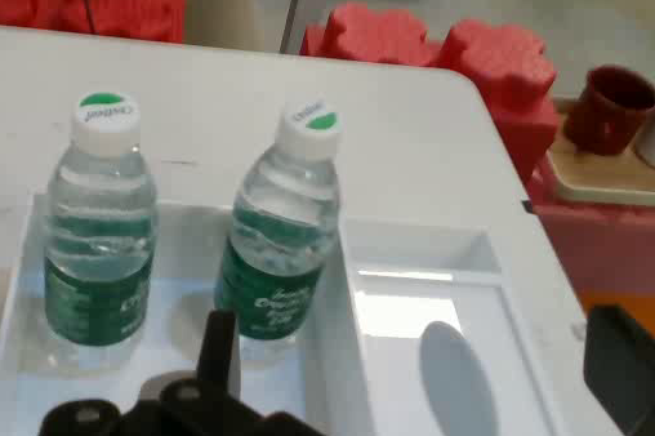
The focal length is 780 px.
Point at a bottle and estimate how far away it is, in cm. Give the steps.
Location: (102, 217)
Edges: (45, 230), (155, 230)
Apparent size = 155 - 45 = 110 px
True size: about 5.6 cm
Distance = focal length * true size / apparent size = 780 * 5.6 / 110 = 39.7 cm
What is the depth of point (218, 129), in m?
0.667
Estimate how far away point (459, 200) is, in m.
0.656
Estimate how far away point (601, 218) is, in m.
1.036
